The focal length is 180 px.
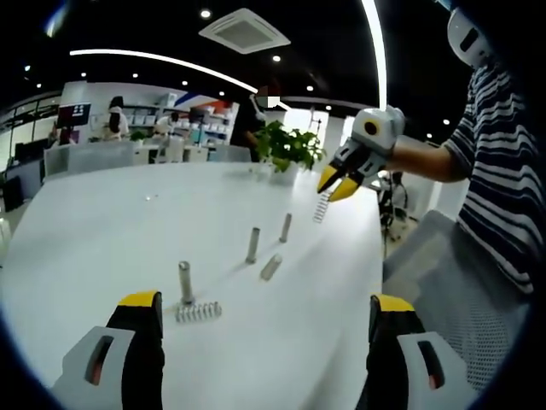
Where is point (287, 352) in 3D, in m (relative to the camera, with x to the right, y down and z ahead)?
(0.018, 0.142, 0.141)

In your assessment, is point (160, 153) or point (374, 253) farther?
point (160, 153)

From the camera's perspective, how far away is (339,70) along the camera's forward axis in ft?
8.392

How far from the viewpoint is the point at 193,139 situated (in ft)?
12.226

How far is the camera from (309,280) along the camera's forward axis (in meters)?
0.259

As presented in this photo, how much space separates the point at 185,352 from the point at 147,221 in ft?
0.960

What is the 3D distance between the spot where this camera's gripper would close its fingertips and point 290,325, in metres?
0.095

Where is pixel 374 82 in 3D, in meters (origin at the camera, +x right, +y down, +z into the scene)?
(2.092, -2.592, 2.465)

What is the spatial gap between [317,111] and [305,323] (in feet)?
17.807

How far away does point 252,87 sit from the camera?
405.5cm

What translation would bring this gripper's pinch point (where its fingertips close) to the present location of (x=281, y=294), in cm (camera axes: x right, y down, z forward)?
(1.2, 5.1, 10.8)

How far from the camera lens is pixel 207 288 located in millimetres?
206

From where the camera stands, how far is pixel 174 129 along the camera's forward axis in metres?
3.584

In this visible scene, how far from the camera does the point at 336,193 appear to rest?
0.245 m

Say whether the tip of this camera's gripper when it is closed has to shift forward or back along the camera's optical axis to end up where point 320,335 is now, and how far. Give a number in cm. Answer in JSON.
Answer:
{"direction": "forward", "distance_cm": 4.9}

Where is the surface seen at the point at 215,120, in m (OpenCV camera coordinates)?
(-1.602, -2.675, 4.669)

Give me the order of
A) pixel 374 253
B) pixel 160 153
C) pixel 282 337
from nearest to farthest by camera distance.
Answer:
pixel 282 337
pixel 374 253
pixel 160 153

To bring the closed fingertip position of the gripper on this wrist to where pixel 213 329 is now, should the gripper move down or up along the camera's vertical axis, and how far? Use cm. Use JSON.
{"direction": "down", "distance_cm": 6.3}

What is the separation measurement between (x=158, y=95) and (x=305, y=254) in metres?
5.305

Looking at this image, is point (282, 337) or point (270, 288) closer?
point (282, 337)

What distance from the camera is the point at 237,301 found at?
0.197 meters

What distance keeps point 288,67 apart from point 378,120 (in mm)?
4050

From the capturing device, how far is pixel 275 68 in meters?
3.098

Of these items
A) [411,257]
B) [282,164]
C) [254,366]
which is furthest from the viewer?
[282,164]

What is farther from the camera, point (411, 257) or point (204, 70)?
point (204, 70)

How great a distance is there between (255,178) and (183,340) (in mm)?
880

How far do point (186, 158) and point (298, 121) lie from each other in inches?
142.10
